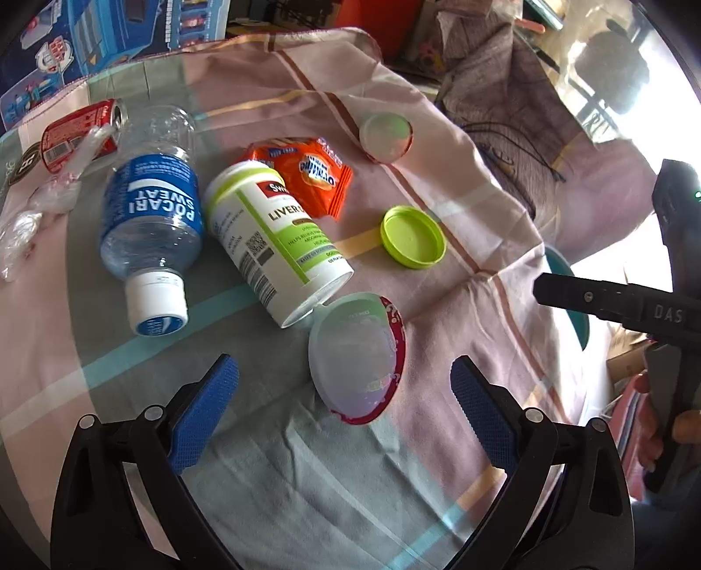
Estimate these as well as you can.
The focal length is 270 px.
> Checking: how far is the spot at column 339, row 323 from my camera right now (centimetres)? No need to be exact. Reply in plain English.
The spot at column 339, row 323 is at a depth of 15 cm.
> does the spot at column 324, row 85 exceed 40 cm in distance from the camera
no
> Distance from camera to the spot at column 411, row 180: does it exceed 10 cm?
yes
